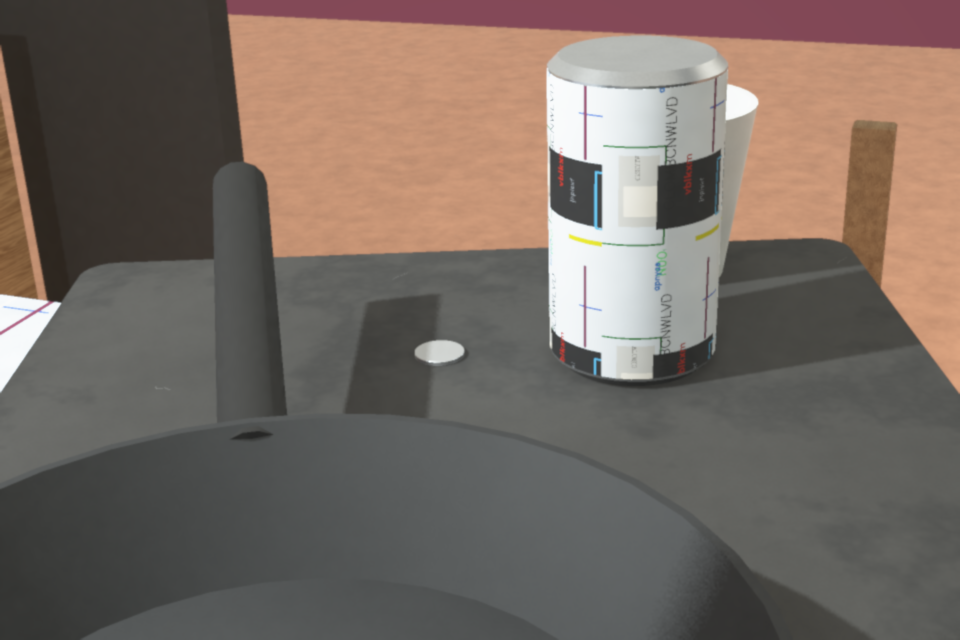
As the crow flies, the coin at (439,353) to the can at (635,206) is 10.9 cm.
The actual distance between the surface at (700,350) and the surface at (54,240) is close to 180.1 cm.
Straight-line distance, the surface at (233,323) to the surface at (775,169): 300.0 cm.
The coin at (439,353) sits 53.4 cm from the camera.
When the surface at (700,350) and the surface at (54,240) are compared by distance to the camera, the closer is the surface at (700,350).
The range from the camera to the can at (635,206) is 47.3 cm.
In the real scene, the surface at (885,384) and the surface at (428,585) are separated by 21.1 cm, point to point.
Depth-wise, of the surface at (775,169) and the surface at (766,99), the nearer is the surface at (775,169).
